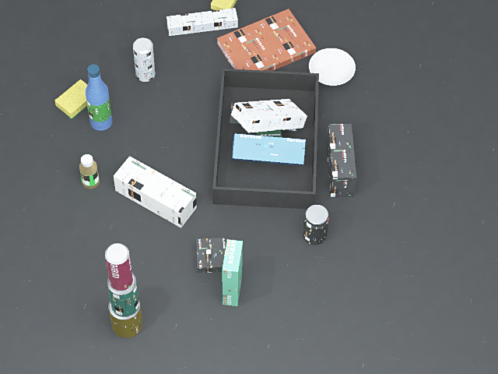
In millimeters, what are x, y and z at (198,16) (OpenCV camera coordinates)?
(-143, -476, 3476)

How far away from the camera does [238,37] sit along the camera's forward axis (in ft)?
11.342

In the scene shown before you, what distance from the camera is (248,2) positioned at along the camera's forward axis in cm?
355.1

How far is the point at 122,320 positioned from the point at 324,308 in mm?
502

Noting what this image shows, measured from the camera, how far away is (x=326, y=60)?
11.272 feet

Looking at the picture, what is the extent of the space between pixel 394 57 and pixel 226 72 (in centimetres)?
48.6

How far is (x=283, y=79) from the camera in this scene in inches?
131.79

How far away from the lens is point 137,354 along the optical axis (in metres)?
2.974

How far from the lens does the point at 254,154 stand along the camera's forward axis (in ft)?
10.362

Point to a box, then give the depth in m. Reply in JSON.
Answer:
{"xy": [268, 149], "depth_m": 3.160}

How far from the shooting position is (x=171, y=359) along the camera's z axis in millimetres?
2969

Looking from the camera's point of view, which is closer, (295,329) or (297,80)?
(295,329)

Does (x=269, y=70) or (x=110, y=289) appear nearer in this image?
(x=110, y=289)

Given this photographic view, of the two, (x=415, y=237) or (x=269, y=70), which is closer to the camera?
(x=415, y=237)

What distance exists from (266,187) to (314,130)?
0.194m

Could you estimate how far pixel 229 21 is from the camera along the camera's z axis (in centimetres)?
347.4

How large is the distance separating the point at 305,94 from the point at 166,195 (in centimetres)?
52.0

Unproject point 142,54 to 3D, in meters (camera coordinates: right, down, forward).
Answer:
(-0.281, -0.351, 3.289)
